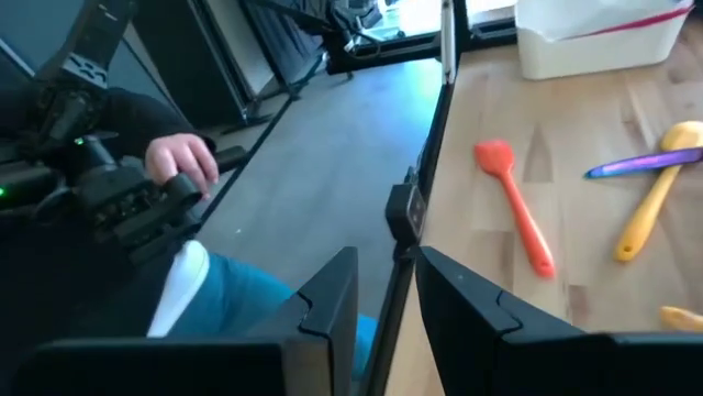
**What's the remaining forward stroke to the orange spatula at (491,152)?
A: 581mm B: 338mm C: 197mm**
B: 338mm

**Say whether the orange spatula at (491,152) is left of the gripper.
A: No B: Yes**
A: No

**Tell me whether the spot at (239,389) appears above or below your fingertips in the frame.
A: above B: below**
B: below

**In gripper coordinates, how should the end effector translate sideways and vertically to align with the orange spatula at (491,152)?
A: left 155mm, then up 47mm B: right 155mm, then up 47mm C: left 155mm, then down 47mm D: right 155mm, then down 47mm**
D: right 155mm, then down 47mm

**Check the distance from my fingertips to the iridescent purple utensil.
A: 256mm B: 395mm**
B: 395mm

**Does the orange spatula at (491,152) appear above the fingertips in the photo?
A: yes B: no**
A: yes

